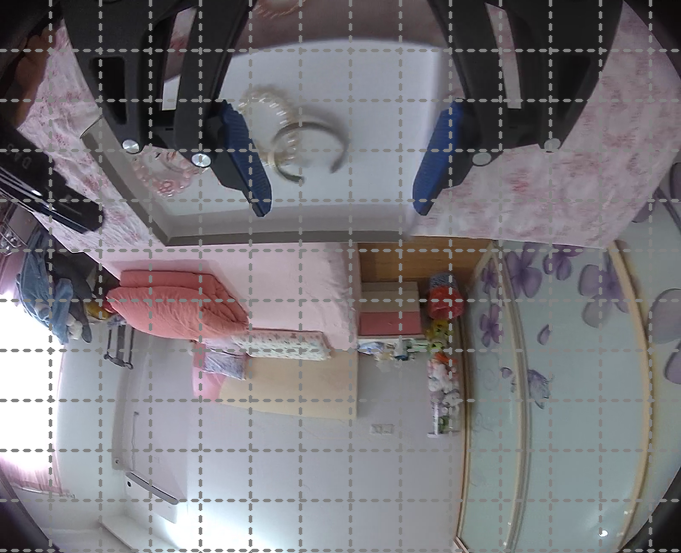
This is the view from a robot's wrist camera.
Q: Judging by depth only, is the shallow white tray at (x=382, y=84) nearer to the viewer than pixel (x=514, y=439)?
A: Yes
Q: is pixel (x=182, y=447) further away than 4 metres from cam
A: No
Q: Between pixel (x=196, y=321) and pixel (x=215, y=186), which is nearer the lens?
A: pixel (x=215, y=186)
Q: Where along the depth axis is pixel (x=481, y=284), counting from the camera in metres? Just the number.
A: 1.65
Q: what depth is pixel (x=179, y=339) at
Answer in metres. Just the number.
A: 2.30
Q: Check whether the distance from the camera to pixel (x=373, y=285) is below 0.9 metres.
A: No
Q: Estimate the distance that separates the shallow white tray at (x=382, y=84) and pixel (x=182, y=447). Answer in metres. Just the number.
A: 2.86
